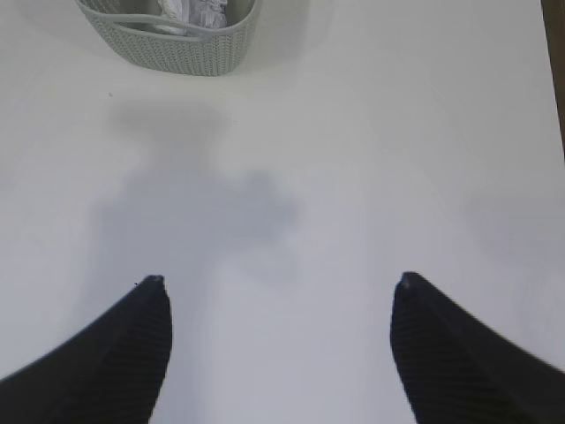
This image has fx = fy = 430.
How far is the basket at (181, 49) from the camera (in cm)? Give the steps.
Physical span ≈ 12.7 cm
Opposite edges: (102, 38), (252, 38)
Span in the image = 252 - 102 = 150 px
Distance = focal length * physical span / span in the image = 430 * 12.7 / 150 = 36.4 cm
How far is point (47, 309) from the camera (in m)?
0.36
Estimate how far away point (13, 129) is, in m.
0.40
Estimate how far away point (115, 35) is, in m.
0.36
